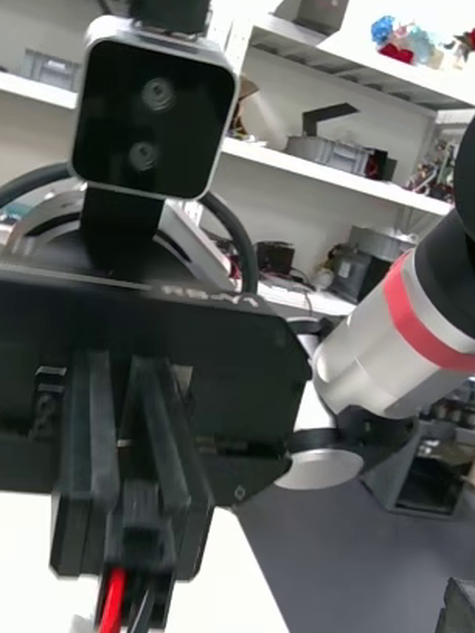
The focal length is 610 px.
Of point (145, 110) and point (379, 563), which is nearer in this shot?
point (145, 110)

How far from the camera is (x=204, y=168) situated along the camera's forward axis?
18.6 cm

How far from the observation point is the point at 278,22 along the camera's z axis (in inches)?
103.52

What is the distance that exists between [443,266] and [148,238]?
0.23 m

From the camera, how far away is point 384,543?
8.506ft

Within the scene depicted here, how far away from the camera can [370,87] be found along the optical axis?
3.22 m

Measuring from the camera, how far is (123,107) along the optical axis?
0.558 feet

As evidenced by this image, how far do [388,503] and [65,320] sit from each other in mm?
3043

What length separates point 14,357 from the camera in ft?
0.55

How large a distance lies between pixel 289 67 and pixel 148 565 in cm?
323.3

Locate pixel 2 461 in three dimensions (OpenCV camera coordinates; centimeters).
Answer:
(-7.1, 4.4, 17.8)

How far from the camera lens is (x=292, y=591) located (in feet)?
6.73

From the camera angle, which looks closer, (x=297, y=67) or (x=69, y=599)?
(x=69, y=599)

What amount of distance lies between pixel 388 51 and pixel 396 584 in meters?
2.27

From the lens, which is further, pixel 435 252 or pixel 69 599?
pixel 69 599

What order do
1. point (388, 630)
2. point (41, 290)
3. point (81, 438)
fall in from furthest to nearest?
point (388, 630) → point (41, 290) → point (81, 438)

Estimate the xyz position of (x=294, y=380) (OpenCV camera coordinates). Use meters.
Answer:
(0.017, 0.020, 0.193)

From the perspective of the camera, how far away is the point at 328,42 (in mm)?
2695

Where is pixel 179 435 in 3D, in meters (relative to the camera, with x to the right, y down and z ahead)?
(-0.014, 0.029, 0.146)

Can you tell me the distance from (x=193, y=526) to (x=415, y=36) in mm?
3077

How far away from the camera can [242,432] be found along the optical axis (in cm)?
19.5

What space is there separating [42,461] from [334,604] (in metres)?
2.13

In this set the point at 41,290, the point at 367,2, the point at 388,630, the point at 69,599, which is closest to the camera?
the point at 41,290
